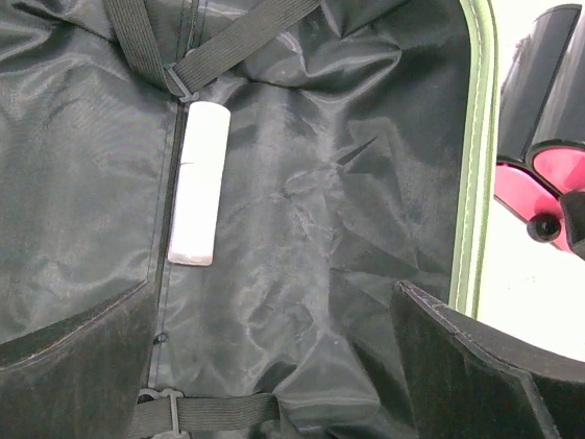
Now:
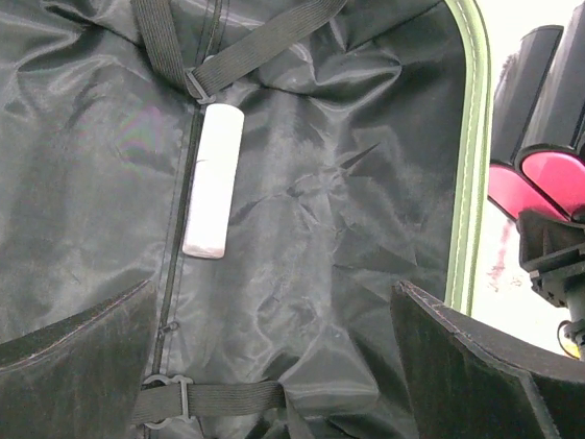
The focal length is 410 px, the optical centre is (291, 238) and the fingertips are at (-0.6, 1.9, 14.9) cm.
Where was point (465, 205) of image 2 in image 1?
[470, 205]
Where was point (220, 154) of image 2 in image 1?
[205, 155]
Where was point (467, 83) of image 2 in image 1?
[472, 69]
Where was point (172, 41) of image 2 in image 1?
[147, 35]
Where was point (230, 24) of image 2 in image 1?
[210, 14]
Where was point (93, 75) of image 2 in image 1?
[65, 76]
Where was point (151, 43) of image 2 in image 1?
[125, 38]
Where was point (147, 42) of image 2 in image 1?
[121, 37]
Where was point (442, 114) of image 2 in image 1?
[445, 103]
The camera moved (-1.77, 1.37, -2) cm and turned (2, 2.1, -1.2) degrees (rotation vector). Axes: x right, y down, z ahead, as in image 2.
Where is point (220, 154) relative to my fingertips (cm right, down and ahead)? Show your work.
Match in image 1: (205, 155)
Lens distortion: small
Corrected for the turn = (205, 155) rotated by (-2, -2.1, 1.2) degrees = (191, 167)
Parallax in x = 191 - 220 = -29 px
Pixels from centre = 191 - 291 = -100 px
Depth = (focal length * move right - pixels from centre * move ahead) / parallax = (410 * (-1.77) - (-100) * (-2)) / (-29) = (-725.7 - 200) / (-29) = -925.7 / (-29) = 31.9 cm
Right of the camera = (x - centre x) * depth / focal length = (220 - 291) * 31.9 / 410 = -5.5 cm
Down from the camera = (y - centre y) * depth / focal length = (154 - 238) * 31.9 / 410 = -6.5 cm
From the fingertips = (right, down, depth) - fingertips = (-5.5, -6.5, 31.9) - (-0.6, 1.9, 14.9) = (-4.9, -8.4, 17.0) cm
Would the fingertips close on that exact spot? no
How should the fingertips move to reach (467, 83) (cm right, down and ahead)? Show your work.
Match in image 1: (472, 69)
Lens distortion: small
Corrected for the turn = (472, 69) rotated by (-2, -2.1, 1.2) degrees = (455, 91)
Parallax in x = 455 - 467 = -12 px
Pixels from centre = 455 - 291 = 164 px
Depth = (focal length * move right - pixels from centre * move ahead) / parallax = (410 * (-1.77) - 164 * (-2)) / (-12) = (-725.7 - (-328)) / (-12) = -397.7 / (-12) = 33.1 cm
Right of the camera ≈ 14.4 cm
Down from the camera ≈ -12.7 cm
From the fingertips = (right, down, depth) - fingertips = (14.4, -12.7, 33.1) - (-0.6, 1.9, 14.9) = (15.0, -14.6, 18.2) cm
Would the fingertips close on that exact spot? no
